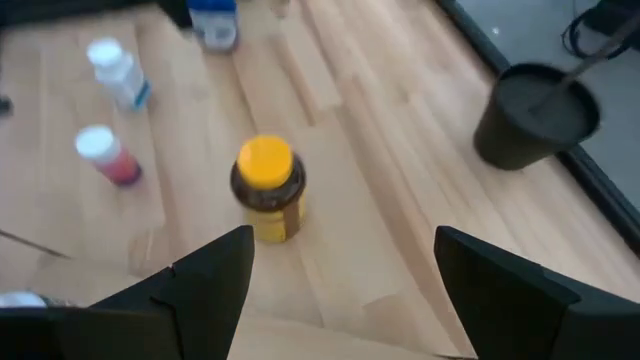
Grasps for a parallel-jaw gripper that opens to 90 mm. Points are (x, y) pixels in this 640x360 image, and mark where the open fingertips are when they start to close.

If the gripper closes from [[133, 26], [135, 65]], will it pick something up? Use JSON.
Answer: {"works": false, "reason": "finger_hits_object"}

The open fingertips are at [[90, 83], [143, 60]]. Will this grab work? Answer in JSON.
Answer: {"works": true}

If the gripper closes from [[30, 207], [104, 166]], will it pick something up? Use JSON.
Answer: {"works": false, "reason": "finger_hits_object"}

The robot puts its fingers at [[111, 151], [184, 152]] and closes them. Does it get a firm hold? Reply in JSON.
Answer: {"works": false, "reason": "finger_hits_object"}

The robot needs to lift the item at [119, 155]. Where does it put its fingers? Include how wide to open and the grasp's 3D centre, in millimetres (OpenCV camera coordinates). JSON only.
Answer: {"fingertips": [[86, 173], [132, 141]], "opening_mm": 59, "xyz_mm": [-238, -30, 370]}

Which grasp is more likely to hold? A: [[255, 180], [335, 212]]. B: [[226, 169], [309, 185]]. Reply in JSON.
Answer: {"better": "B", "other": "finger_hits_object"}

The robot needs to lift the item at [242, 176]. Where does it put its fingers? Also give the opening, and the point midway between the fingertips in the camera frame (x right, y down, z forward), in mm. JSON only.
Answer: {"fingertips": [[223, 171], [309, 192]], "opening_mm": 82, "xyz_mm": [-47, 0, 299]}

